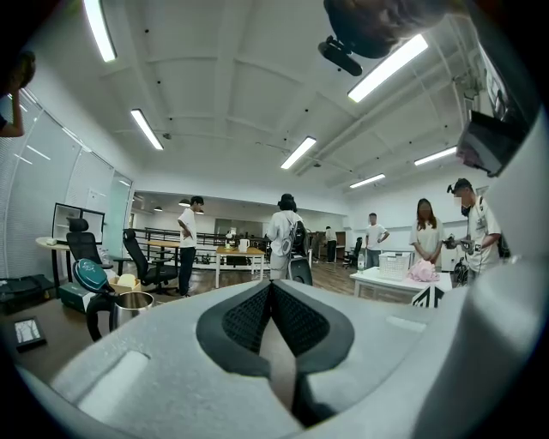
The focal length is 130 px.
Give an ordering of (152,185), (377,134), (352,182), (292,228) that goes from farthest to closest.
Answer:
(352,182)
(152,185)
(377,134)
(292,228)

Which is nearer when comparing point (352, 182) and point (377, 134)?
point (377, 134)

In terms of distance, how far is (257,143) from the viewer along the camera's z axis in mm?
2476

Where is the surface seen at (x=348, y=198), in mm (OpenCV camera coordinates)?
(3618, -900, 5545)

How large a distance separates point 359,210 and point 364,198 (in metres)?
0.553

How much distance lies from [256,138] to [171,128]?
2.409 m

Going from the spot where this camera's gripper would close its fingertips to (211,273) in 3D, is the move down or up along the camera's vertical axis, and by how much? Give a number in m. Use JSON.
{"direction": "down", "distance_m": 1.482}

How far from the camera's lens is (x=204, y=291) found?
2061 mm

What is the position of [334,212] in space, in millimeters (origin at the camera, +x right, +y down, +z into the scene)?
(2607, -225, 5108)

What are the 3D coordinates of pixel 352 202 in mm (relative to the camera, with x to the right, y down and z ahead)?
(3705, -676, 5333)

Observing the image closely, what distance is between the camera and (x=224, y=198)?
3761 mm

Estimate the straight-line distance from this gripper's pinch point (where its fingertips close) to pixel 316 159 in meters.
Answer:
3.489

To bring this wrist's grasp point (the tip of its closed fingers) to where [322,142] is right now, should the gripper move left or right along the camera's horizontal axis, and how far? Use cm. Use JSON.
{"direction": "right", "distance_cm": 138.2}

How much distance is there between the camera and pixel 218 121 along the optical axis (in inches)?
102.34

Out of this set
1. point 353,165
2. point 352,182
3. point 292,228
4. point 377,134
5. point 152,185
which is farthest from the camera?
point 352,182

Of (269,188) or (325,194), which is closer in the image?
(269,188)

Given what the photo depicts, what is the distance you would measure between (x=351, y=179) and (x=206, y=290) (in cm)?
550.2

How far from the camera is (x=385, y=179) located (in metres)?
3.905

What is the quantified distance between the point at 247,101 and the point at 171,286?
3929 millimetres

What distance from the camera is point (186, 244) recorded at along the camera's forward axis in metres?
1.767

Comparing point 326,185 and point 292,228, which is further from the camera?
point 326,185

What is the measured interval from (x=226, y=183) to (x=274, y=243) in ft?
9.809

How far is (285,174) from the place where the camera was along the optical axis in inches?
178.85

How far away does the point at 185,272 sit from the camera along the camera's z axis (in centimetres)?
170.0

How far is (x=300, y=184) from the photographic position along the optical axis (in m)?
4.716

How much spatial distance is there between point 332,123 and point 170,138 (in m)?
3.477

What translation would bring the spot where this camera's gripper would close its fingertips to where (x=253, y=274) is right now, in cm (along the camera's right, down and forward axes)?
(-52.0, 156.0, 334.1)
